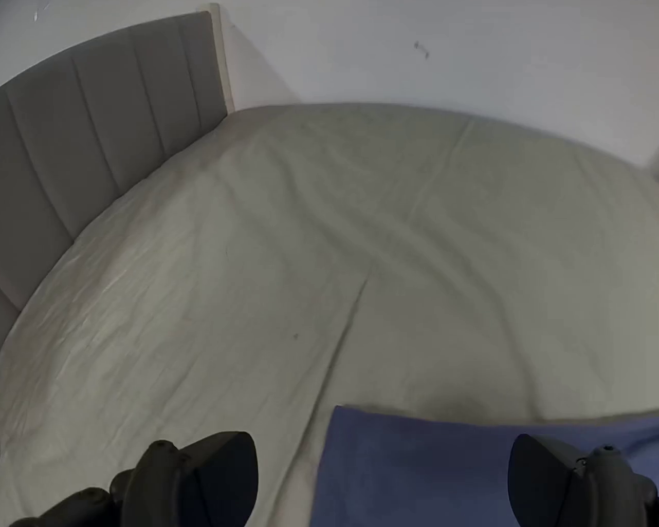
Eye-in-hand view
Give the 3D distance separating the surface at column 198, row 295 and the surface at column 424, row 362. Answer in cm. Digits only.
22.1

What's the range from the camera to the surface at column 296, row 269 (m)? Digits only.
0.286

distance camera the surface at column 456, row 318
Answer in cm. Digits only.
22.3

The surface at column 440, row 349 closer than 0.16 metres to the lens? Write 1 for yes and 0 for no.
0

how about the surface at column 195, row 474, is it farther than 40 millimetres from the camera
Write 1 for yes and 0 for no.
1

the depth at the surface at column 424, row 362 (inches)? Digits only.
7.9

